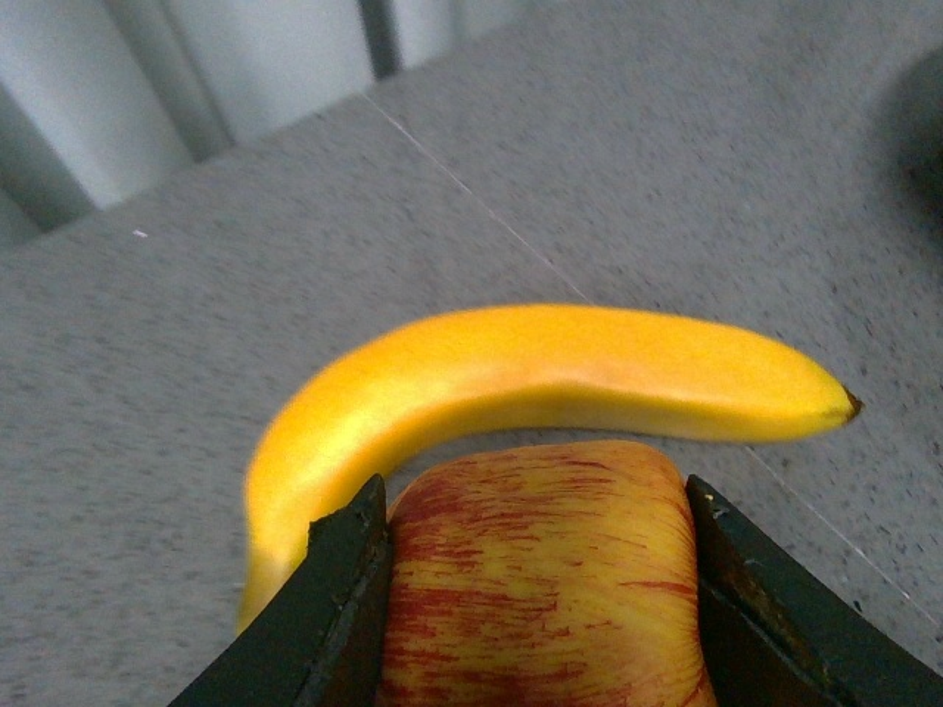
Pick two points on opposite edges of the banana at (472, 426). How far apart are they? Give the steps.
Real size ≈ 16.0 cm
Endpoints: (246, 503), (752, 331)
Size in pixels = √((752 - 246)² + (503 - 331)²) = 534 px
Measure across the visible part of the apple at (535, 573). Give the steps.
Real size ≈ 4.3 cm
Endpoints: (394, 573), (696, 573)
Size in pixels = 696 - 394 = 302 px
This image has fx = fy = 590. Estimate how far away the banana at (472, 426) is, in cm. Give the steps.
Distance from the camera = focal length · real size / size in pixels = 590 · 16.0 / 534 = 17.7 cm
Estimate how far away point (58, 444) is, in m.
0.21
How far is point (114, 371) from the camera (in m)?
0.22
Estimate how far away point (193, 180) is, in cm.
28.5
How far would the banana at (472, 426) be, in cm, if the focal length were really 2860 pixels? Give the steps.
Distance from the camera = focal length · real size / size in pixels = 2860 · 16.0 / 534 = 85.7 cm
